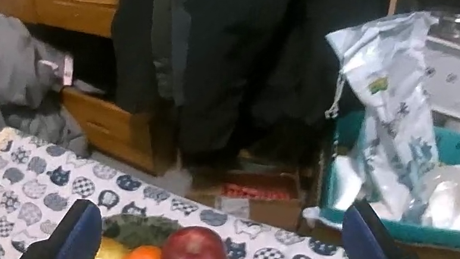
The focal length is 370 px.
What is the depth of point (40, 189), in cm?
54.7
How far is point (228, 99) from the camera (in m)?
0.67
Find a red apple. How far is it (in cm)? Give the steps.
Pixel: (194, 251)
Opposite edges: (160, 256), (226, 256)
Size in the image = 226 - 160 = 66 px
Real size ~ 7.0 cm
Distance = focal length * real size / size in the image = 370 * 7.0 / 66 = 39.2 cm
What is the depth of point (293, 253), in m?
0.45
